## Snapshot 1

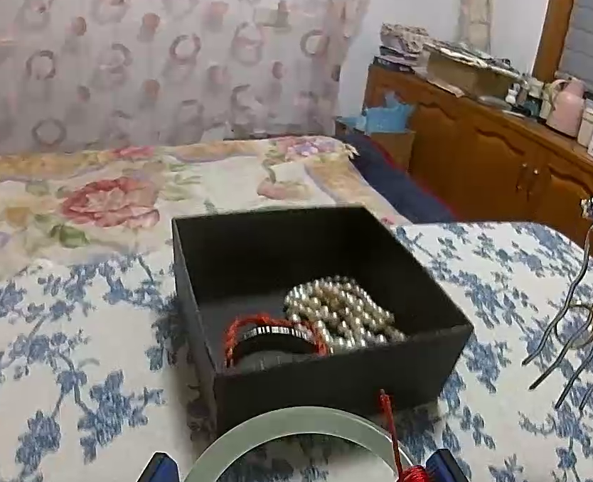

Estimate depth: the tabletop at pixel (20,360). 216 millimetres.
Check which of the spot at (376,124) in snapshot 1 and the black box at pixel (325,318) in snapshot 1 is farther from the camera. It would be the spot at (376,124) in snapshot 1.
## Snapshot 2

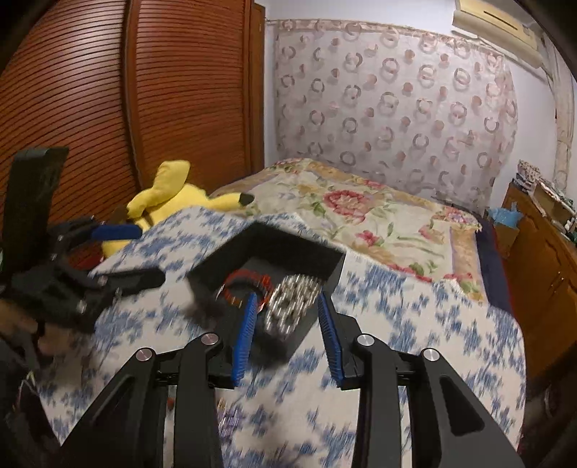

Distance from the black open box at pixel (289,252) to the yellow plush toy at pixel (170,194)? Straight line: 514 millimetres.
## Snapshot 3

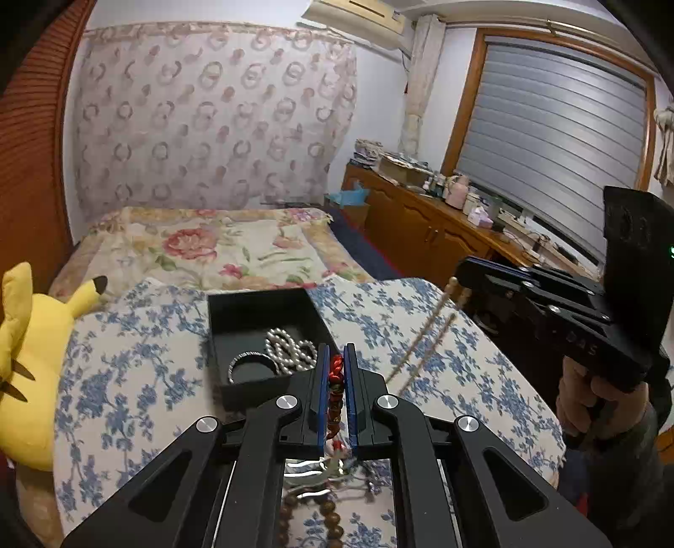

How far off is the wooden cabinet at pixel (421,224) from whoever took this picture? Around 1597 millimetres.
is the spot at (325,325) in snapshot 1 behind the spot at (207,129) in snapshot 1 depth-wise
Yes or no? No
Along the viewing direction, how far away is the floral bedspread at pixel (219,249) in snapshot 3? The camera is 995 millimetres from the floral bedspread at pixel (219,249) in snapshot 3.
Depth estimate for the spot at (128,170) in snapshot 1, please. About 1190 millimetres.
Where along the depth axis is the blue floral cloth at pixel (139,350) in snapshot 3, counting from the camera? 249 millimetres, roughly.
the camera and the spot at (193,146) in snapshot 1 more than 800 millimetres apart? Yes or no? Yes
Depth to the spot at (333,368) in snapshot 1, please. The depth is 176 millimetres.
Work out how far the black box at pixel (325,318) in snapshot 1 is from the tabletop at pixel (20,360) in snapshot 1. Approximately 190 millimetres.
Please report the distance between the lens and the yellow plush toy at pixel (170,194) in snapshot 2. That's 609 millimetres.
